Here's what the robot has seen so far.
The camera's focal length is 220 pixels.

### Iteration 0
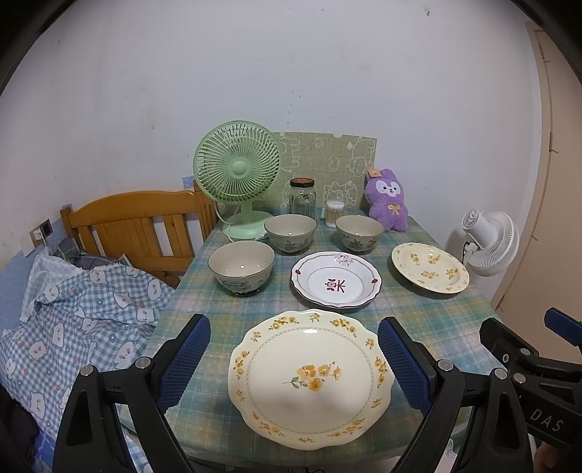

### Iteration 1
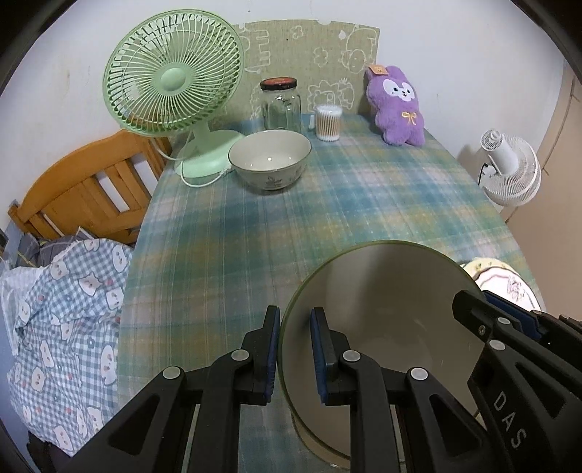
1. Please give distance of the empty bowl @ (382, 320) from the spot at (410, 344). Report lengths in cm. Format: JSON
{"answer_cm": 2.9}
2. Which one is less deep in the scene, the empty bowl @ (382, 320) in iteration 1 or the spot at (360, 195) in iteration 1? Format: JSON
{"answer": "empty bowl @ (382, 320) in iteration 1"}
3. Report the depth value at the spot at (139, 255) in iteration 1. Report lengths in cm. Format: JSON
{"answer_cm": 29.4}
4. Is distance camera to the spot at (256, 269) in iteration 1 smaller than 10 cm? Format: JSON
{"answer": false}
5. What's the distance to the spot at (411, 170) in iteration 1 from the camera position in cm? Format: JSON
{"answer_cm": 39.2}
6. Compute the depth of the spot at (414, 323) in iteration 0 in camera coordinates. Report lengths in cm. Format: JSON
{"answer_cm": 33.6}
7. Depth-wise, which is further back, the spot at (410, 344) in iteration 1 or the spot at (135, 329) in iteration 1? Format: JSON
{"answer": "spot at (135, 329) in iteration 1"}
